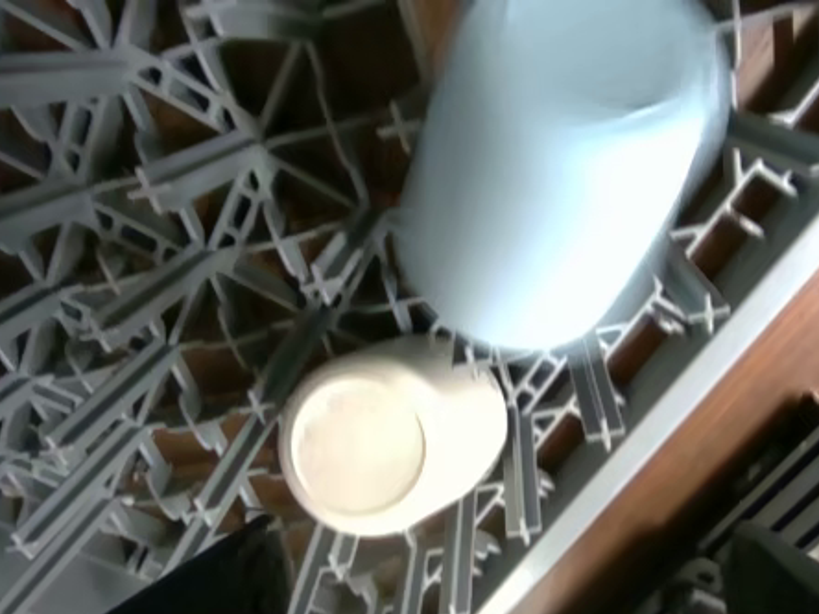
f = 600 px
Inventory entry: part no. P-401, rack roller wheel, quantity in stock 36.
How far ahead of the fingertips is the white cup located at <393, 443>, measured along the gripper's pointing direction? Roughly 8.6 cm
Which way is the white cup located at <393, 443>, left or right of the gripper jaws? Left
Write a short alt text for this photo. Upturned cups in a grey dish rack
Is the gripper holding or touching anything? Nothing that can be seen
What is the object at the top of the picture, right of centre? It looks like a pale blue cup turned upside down.
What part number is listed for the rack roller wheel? The part number listed is P-401.
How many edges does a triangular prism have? Nine edges
